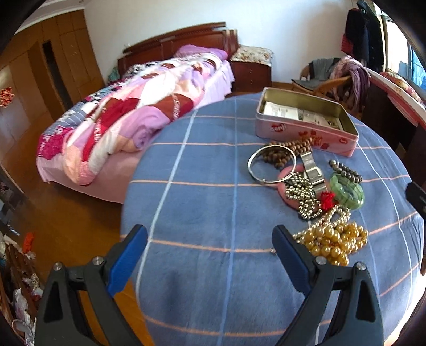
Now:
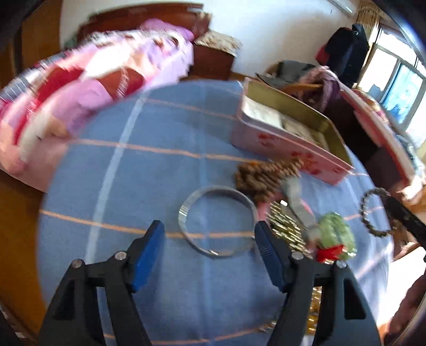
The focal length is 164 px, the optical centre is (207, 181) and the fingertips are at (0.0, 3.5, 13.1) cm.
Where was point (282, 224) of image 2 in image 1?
[296, 182]
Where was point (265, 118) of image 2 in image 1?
[285, 114]
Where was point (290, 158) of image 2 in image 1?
[300, 138]
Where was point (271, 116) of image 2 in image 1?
[290, 112]
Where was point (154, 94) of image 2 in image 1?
[199, 111]
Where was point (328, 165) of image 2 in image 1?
[332, 138]
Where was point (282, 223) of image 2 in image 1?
[296, 182]
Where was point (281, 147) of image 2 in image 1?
[290, 130]
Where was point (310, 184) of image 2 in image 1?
[323, 156]
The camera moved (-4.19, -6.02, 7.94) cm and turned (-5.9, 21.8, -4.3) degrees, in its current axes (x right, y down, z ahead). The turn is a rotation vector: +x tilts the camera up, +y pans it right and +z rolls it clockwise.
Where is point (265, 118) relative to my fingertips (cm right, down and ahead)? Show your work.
Same point in image 1: (285, 114)
Lens distortion: too large to triangulate
Estimated depth ≈ 25.2 cm
Right of the camera ≈ 9.9 cm
Down from the camera ≈ -10.8 cm
Offset = (right, down, depth) - fingertips = (9.9, -10.8, 25.2) - (0.0, 3.5, 13.1) = (9.9, -14.3, 12.1) cm
Would closing now pinch that exact spot? no
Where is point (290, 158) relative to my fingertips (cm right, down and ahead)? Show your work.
Same point in image 1: (300, 138)
Lens distortion: too large to triangulate
Estimated depth ≈ 18.5 cm
Right of the camera ≈ 10.3 cm
Down from the camera ≈ -2.9 cm
Offset = (right, down, depth) - fingertips = (10.3, -2.9, 18.5) - (0.0, 3.5, 13.1) = (10.3, -6.4, 5.4) cm
Would closing now pinch that exact spot? no
